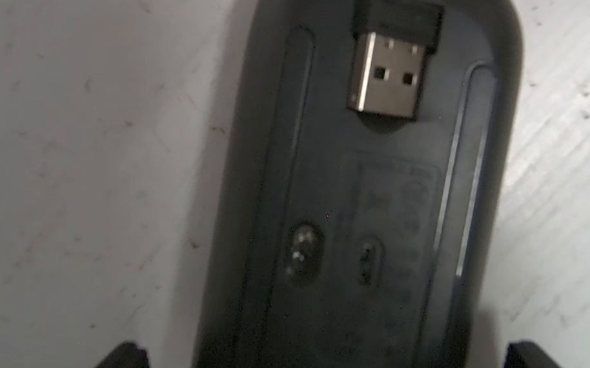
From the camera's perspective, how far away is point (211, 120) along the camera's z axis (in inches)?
4.12

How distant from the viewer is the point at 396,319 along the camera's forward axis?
82 mm

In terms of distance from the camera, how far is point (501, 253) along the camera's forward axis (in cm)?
10.1

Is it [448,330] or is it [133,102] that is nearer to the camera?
[448,330]

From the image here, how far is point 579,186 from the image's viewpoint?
0.096 m

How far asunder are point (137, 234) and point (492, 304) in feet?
0.285

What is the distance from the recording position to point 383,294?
82mm

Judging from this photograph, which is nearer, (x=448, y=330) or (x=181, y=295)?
(x=448, y=330)

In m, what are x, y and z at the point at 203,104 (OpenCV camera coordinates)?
(-0.021, -0.018, 0.104)

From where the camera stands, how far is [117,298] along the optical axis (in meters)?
0.118

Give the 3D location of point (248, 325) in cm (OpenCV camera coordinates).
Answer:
(-0.8, 2.4, 8.6)

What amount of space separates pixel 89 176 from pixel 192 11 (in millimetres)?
46

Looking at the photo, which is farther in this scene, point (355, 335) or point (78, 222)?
point (78, 222)

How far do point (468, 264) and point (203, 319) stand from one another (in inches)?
2.07

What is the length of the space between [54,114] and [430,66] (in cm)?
9.0

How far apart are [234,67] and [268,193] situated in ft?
0.115

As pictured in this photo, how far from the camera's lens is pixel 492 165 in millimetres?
79

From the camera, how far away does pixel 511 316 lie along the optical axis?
0.342 feet

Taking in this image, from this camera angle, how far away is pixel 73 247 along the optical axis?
0.383ft

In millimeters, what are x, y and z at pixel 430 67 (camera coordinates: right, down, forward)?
(24, -20, 74)
